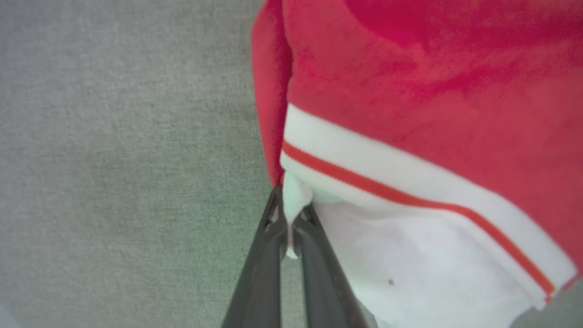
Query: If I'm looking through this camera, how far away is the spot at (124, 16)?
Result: Around 9.5 centimeters.
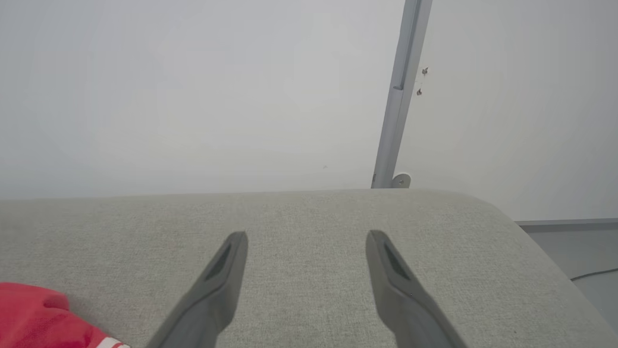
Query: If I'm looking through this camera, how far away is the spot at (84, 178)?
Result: Around 52.7 centimeters.
